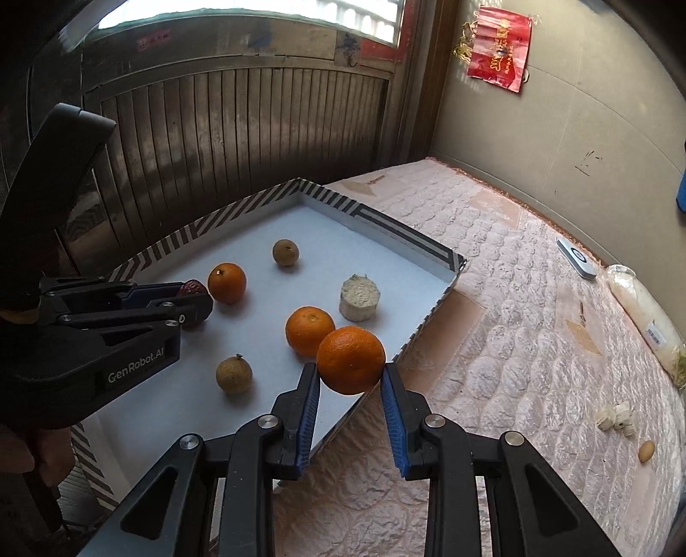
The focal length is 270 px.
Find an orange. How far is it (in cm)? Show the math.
Location: (351, 356)
Opposite edges: (318, 349), (382, 371)
Apparent size = sqrt((382 - 318)^2 + (371 - 349)^2) = 68 px
Real size ≈ 2.9 cm
Distance = focal length * real size / apparent size = 270 * 2.9 / 68 = 11.5 cm
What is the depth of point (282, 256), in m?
0.228
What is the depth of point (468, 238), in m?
0.327
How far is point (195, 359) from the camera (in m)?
0.170
